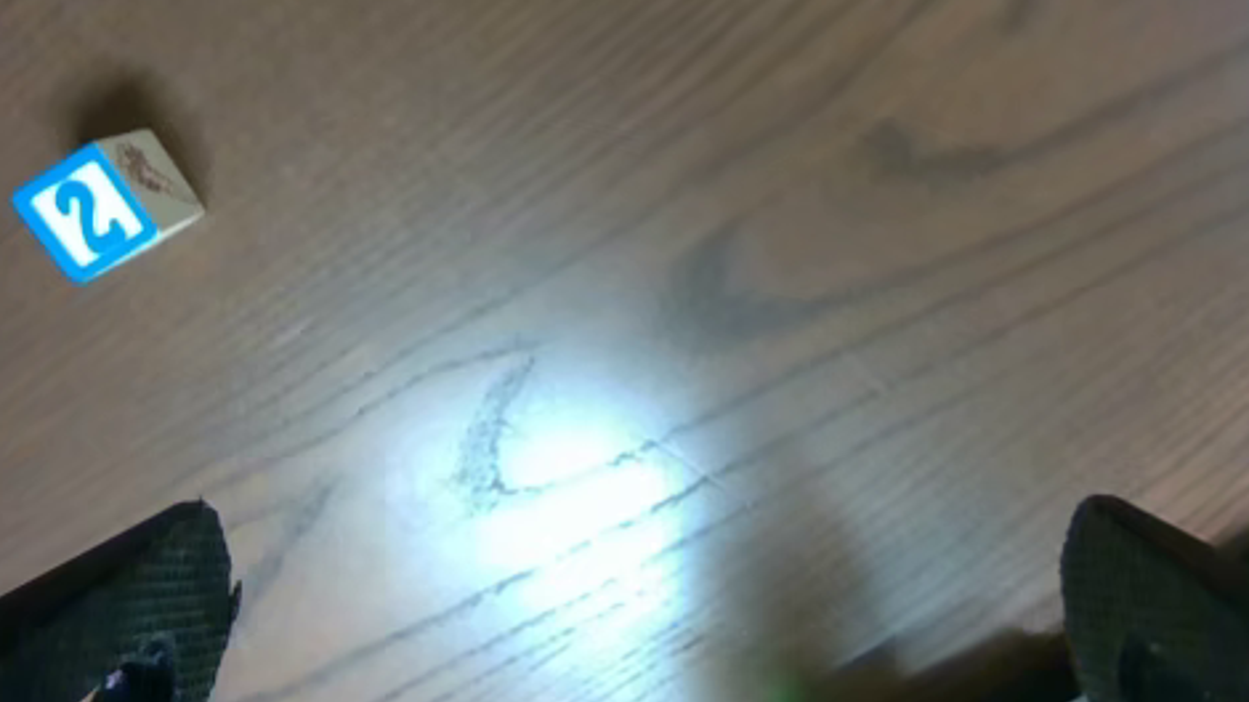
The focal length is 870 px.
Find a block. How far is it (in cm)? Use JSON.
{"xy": [104, 206], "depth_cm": 23.2}
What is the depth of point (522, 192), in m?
0.27
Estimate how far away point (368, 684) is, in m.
0.31
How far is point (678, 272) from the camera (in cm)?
27.4
